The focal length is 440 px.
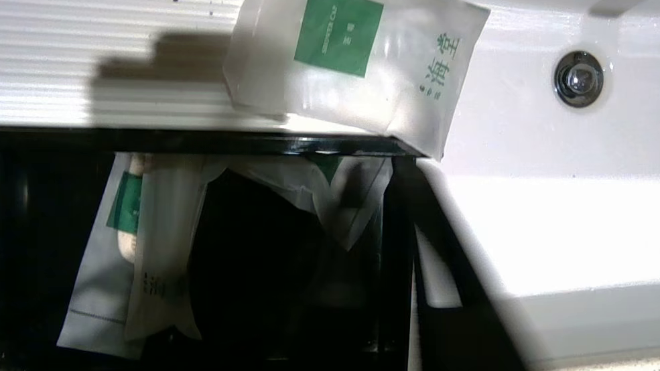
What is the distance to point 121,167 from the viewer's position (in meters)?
0.227

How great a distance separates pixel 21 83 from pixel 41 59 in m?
0.012

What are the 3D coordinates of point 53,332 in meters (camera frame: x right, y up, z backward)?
(-0.142, -0.076, -0.226)

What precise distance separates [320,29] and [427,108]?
5.7 centimetres

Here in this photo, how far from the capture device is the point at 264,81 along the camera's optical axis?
0.183 metres

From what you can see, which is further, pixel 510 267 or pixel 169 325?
pixel 510 267

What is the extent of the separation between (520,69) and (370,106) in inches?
11.95

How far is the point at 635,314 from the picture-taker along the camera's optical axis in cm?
41.4

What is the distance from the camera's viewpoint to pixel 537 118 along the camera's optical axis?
43.2 cm

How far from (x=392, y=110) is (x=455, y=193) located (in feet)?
0.806

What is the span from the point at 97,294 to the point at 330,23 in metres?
0.180

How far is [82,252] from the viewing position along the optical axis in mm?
230

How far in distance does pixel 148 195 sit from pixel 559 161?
39.3 centimetres

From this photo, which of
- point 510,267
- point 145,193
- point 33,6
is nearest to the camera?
point 33,6

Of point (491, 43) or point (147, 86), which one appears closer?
point (147, 86)

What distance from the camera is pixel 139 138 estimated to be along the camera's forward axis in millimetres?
176

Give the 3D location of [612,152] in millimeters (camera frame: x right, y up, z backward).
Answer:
(301, 35, -447)

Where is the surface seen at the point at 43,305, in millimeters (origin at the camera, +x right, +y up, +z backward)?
(-147, -61, -226)

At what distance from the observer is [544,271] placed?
1.377 ft

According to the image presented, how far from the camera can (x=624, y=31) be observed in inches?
16.46

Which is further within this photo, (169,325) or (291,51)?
(169,325)

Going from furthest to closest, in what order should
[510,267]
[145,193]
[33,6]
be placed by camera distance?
1. [510,267]
2. [145,193]
3. [33,6]

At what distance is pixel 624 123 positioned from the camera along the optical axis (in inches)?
17.65
